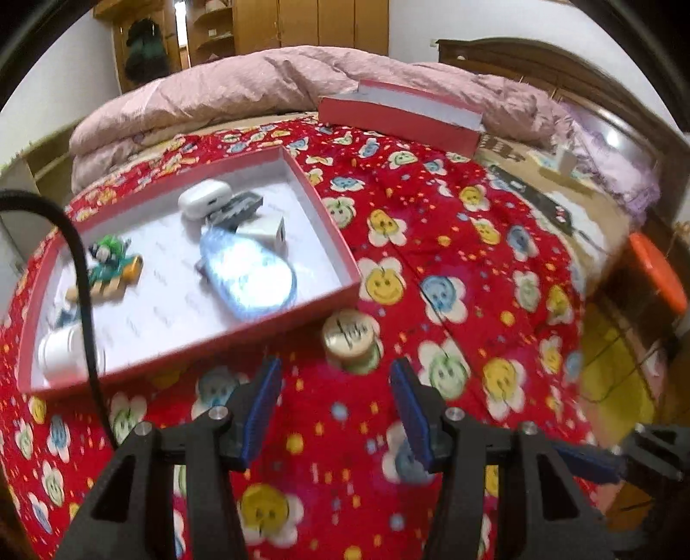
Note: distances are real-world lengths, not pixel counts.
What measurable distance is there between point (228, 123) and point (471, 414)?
742 millimetres

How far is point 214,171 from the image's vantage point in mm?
211

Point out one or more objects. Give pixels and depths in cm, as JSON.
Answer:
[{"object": "red bedspread", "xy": [431, 225], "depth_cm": 19.3}, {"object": "rumpled pink duvet", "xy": [242, 94], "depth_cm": 51.2}]

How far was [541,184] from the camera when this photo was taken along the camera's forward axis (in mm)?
338

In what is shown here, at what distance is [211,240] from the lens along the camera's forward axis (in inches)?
5.98

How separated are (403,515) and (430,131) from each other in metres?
0.44

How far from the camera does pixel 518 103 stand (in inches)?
18.49

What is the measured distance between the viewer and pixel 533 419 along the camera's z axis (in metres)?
0.12

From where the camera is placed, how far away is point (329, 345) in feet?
0.47

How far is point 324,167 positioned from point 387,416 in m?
0.25

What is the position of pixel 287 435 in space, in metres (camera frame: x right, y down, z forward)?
(-0.024, 0.075, 0.124)

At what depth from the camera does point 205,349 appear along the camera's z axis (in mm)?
124

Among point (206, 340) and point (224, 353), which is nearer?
point (206, 340)

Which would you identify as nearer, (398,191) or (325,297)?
(325,297)

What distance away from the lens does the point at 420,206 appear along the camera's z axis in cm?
20.3

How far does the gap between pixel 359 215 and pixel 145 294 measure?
0.18 m

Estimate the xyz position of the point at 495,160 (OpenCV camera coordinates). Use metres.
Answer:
(0.309, -0.256, 0.386)
